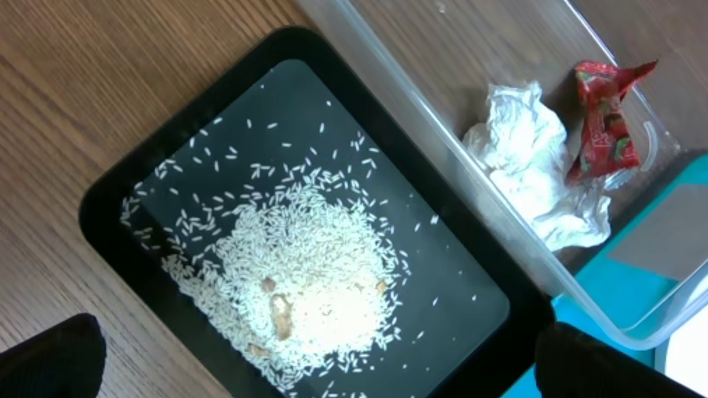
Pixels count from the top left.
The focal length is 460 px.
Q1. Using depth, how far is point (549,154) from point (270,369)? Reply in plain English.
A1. Looks like 23.4 cm.

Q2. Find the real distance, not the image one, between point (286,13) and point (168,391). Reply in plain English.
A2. That's roughly 27.3 cm.

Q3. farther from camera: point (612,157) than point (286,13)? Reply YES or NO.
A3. NO

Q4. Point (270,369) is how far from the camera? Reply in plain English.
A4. 31.5 cm from the camera.

